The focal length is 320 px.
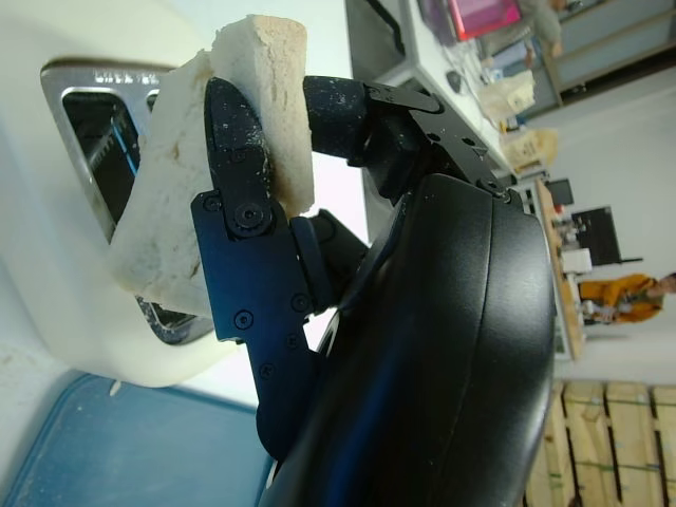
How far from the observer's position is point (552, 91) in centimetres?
415.6

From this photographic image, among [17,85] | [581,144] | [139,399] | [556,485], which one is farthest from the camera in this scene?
[581,144]

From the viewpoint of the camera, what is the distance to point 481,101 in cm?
142.3

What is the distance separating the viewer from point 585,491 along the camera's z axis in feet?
7.585

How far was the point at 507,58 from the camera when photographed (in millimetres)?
1801

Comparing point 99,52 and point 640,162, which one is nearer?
point 99,52

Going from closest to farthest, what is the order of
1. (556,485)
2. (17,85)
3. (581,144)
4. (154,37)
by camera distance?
1. (17,85)
2. (154,37)
3. (556,485)
4. (581,144)

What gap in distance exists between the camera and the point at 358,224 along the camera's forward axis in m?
0.592

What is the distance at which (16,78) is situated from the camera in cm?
13.7

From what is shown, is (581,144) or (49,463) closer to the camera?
(49,463)

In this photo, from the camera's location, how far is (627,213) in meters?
3.828

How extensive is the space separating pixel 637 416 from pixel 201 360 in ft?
10.664

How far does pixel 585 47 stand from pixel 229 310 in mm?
4913

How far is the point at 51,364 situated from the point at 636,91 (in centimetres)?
581.0

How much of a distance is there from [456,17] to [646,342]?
138.21 inches

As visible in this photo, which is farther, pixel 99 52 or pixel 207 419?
pixel 207 419

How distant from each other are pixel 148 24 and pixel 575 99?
5738 millimetres

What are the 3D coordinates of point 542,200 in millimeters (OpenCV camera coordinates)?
(2088, -457, 3047)

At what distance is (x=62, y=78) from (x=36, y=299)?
13.9cm

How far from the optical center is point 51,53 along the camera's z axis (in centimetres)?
14.9

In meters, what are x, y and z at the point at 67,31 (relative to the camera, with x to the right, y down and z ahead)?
(-0.131, -0.109, 0.155)

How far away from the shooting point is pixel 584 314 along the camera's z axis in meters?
3.299

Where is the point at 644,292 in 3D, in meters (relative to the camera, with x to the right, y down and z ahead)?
(3.193, 0.446, 3.097)
